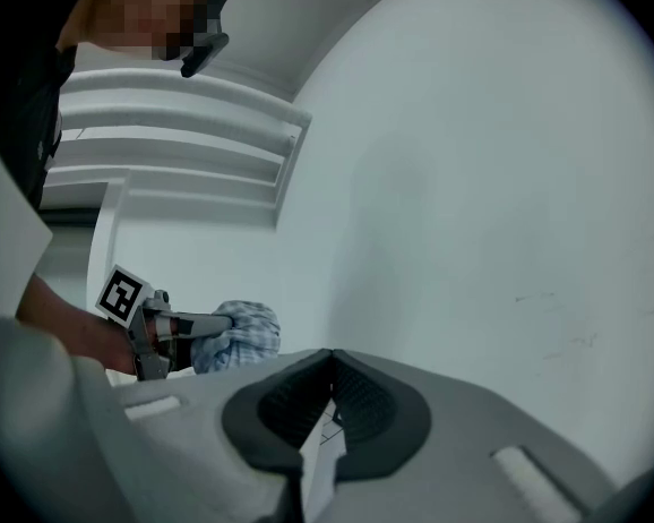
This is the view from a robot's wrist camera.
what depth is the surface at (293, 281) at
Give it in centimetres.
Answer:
about 85.8 cm
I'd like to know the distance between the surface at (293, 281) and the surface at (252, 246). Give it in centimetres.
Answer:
about 38.7 cm
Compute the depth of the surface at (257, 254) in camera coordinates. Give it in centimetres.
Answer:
about 102.4 cm
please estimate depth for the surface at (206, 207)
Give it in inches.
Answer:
about 35.2 in
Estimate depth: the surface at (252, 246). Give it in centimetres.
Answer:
about 101.9 cm
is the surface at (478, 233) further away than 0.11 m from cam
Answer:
yep
